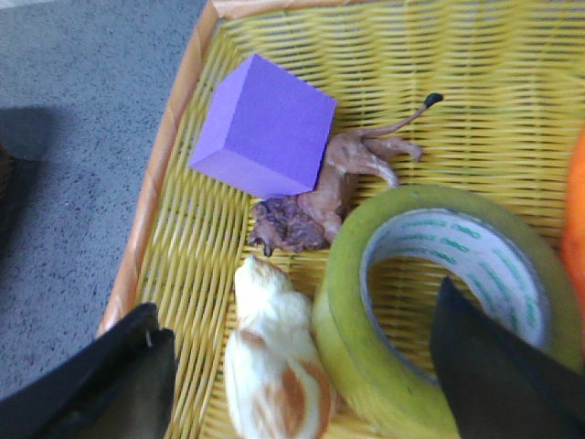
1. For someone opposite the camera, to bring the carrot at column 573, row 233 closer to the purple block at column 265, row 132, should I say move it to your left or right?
Right
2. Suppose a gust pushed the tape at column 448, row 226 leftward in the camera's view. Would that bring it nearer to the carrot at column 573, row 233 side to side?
No
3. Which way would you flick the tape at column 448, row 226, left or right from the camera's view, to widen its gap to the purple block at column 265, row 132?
Right
